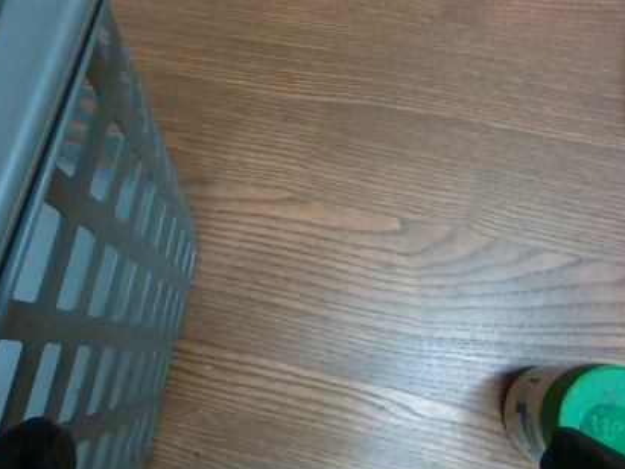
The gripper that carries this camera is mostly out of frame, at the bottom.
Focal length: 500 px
**Question:** How far left/right must the TCP travel to sit in line with the grey plastic lattice basket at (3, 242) in centimeters? Answer in JSON. Positive means right.
**Answer:** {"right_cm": -5.0}

**Question:** Please estimate how far the grey plastic lattice basket lies ahead of the gripper tips along its pointing axis. (Unit: centimeters) Answer in JSON.
**Answer:** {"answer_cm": 0.8}

